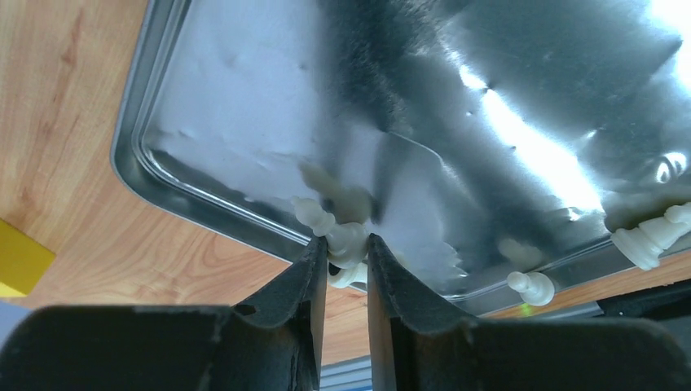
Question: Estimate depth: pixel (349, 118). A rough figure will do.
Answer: 11 cm.

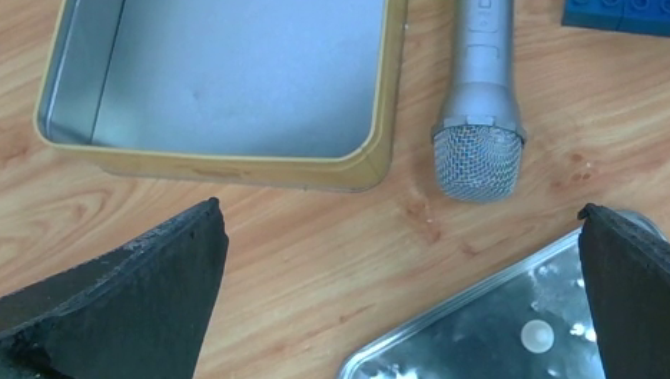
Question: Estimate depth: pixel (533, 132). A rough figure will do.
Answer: 34 cm.

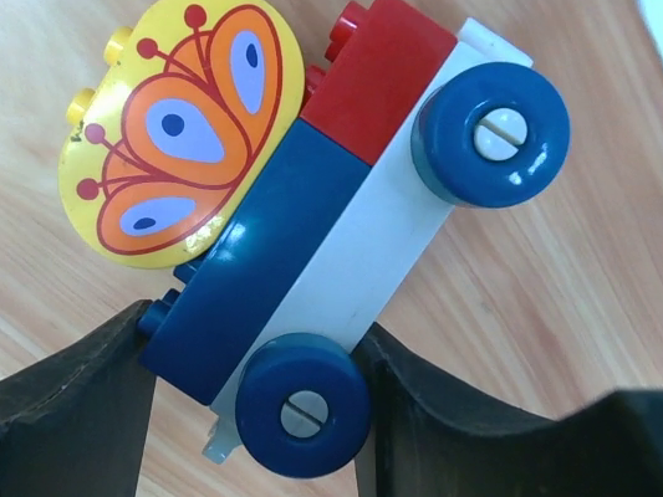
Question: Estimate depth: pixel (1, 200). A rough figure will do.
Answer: 14 cm.

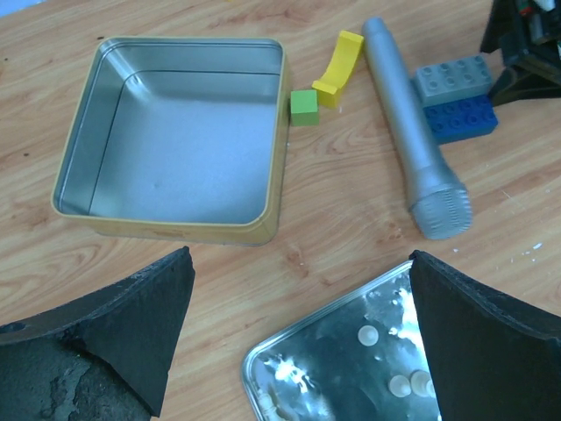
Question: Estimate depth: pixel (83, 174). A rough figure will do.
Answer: 36 cm.

